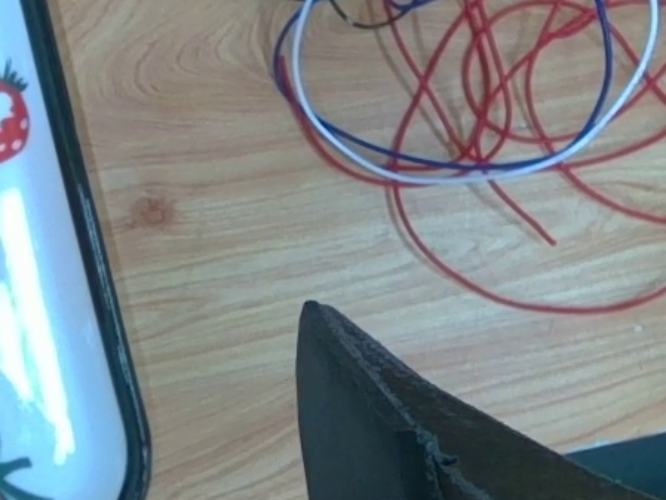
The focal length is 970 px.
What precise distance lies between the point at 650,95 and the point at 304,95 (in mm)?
125

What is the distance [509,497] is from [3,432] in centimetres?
28.1

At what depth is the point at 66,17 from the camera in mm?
329

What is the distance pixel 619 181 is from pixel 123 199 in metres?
0.18

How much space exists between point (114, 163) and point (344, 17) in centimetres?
9.5

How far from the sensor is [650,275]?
0.37m

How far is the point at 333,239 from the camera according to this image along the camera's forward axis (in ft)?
1.15

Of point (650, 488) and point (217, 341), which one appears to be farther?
point (650, 488)

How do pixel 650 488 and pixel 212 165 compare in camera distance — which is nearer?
pixel 212 165

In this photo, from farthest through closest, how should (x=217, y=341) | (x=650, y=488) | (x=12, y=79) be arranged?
(x=650, y=488) > (x=217, y=341) > (x=12, y=79)

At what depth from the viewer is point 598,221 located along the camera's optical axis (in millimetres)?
367

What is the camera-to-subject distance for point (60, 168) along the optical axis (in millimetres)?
326

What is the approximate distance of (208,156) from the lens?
1.118 ft

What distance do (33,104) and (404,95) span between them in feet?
0.43

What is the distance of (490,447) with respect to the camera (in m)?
0.10

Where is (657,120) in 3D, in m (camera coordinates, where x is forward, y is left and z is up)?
(0.369, -0.113, 0.047)

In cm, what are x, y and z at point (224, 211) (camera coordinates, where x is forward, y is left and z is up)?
(34.3, 4.0, 1.4)

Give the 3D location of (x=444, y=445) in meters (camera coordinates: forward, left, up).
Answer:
(0.094, -0.010, -0.018)

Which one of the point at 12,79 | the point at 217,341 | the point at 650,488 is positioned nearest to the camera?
the point at 12,79

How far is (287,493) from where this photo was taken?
13.84 inches

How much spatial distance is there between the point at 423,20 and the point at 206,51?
0.08 m

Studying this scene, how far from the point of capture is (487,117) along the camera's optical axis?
0.36 meters

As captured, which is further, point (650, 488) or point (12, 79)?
point (650, 488)
